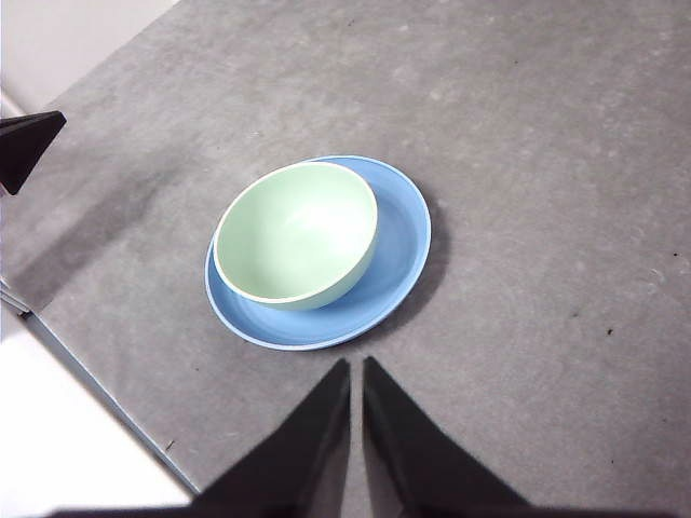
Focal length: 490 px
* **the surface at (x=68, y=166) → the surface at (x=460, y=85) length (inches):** 19.1
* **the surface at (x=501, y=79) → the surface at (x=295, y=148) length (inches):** 9.0
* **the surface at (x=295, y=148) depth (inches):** 20.9
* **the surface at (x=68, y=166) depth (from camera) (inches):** 24.2
